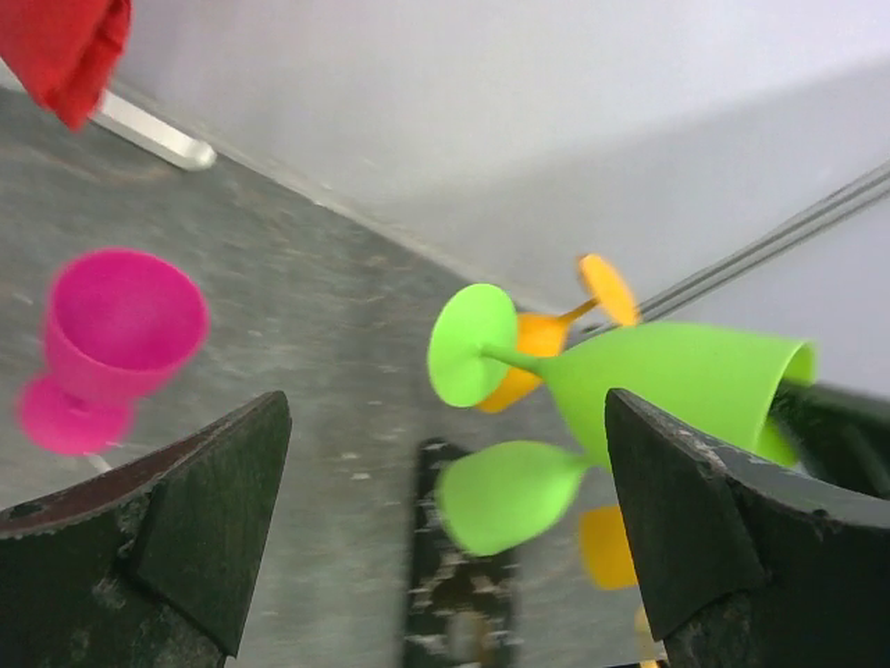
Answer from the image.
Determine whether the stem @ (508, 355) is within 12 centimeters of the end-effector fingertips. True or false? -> false
